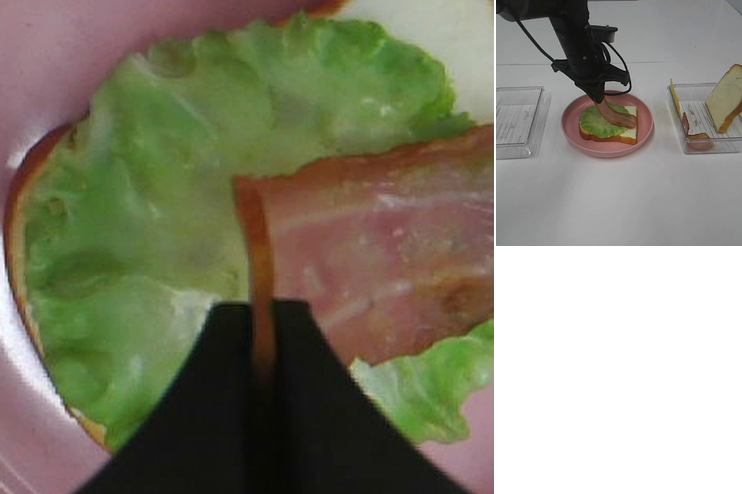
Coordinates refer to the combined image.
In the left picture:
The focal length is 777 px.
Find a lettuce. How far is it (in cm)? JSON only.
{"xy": [149, 205], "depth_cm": 16.5}
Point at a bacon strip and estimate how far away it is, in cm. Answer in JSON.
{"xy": [431, 237], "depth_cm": 16.2}
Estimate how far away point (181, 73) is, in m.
0.170
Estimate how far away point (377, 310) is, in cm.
16.1
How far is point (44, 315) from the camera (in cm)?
17.3
